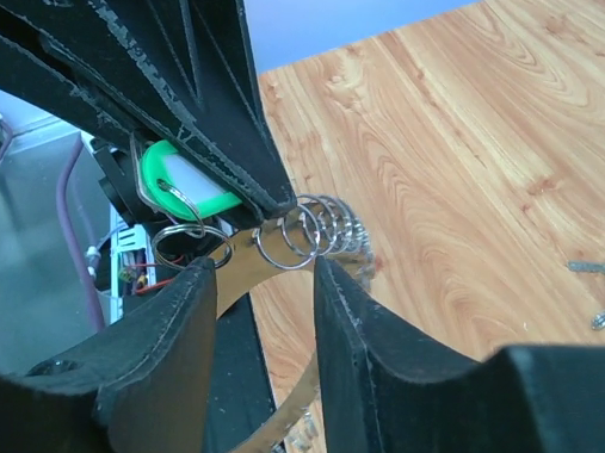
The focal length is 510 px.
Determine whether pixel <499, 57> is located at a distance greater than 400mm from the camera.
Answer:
yes
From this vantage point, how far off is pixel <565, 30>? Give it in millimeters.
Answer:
615
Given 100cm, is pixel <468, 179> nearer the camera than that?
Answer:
yes
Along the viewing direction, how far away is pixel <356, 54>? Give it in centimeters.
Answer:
66.6
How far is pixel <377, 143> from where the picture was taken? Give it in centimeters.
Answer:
55.4
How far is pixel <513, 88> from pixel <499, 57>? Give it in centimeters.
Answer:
6.0
